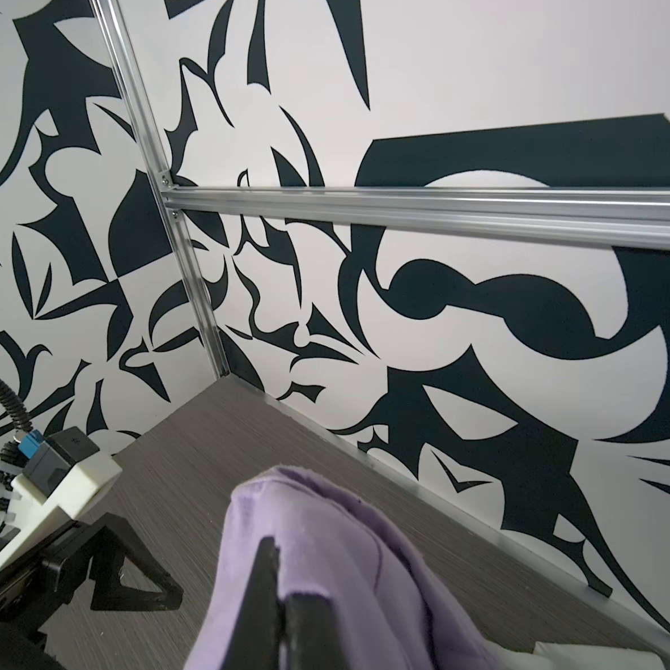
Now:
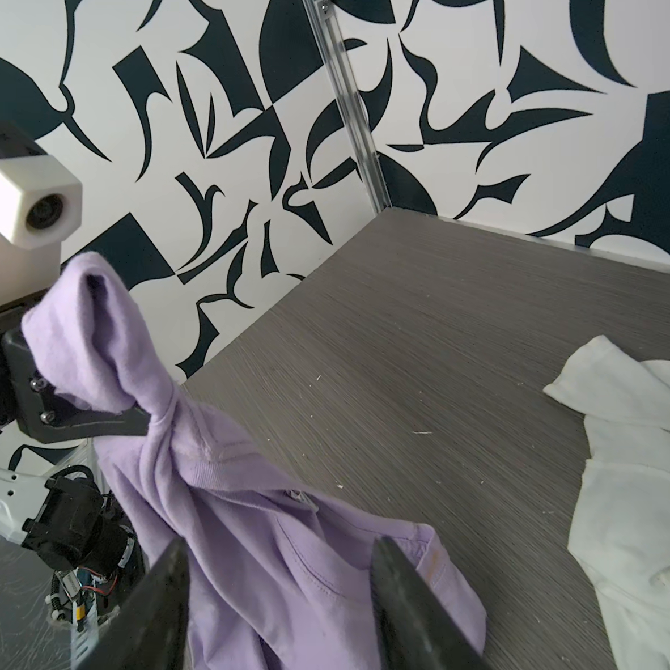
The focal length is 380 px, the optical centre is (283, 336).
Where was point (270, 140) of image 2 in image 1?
[112, 308]
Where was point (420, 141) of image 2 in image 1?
[249, 334]
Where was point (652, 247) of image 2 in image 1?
[402, 465]
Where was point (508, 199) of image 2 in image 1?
[312, 399]
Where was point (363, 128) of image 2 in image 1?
[205, 307]
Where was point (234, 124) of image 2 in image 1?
[72, 292]
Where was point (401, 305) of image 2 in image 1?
[216, 493]
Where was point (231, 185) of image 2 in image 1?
[61, 345]
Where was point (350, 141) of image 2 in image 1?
[193, 314]
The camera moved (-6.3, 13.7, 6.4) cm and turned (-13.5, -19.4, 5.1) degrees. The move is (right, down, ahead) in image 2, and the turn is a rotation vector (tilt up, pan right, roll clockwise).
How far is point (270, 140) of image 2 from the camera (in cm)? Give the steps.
In image 1: (112, 308)
Lens distortion: small, but non-square pixels can throw off triangulation
Depth by eye ≈ 74.1 cm
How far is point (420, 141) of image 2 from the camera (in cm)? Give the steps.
In image 1: (249, 334)
Lens distortion: small, but non-square pixels can throw off triangulation
Depth by eye ≈ 69.5 cm
